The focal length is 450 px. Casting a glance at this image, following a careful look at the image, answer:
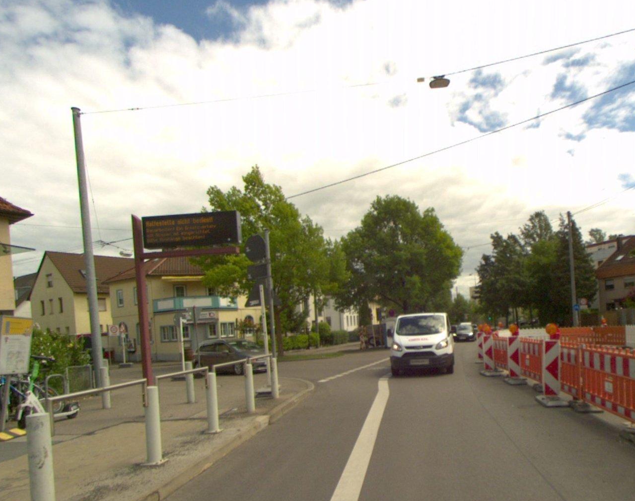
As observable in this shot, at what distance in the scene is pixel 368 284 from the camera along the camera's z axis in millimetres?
32807

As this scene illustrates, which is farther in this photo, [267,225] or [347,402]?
[267,225]

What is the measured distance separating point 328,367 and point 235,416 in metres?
12.2

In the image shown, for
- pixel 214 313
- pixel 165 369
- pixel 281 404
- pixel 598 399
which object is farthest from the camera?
pixel 214 313

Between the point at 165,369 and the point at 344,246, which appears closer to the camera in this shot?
the point at 165,369

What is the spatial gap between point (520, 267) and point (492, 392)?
5181 centimetres

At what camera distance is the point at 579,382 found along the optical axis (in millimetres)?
6832

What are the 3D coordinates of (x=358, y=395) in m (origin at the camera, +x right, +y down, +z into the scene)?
(1.03, 3.53, 10.65)

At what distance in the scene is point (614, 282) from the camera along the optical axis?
46.5 metres

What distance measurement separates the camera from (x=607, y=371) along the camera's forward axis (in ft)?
19.2

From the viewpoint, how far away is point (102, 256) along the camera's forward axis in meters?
55.2

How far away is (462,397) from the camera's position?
9.27 meters

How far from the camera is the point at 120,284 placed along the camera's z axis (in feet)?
140

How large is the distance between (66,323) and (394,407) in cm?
4749

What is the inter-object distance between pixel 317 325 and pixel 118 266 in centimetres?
2254

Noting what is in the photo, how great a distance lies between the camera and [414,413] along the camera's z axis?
795 centimetres

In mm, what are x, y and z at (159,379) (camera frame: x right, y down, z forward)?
(-7201, 6124, 22066)

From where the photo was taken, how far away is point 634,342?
58.3ft

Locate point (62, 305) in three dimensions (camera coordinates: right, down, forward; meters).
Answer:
(-24.60, 5.92, 49.74)

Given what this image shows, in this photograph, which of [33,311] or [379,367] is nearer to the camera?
[379,367]

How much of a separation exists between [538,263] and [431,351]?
1959 inches

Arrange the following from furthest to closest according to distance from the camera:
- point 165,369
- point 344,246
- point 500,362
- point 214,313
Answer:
point 214,313 → point 344,246 → point 165,369 → point 500,362

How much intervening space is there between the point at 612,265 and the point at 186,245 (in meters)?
52.6
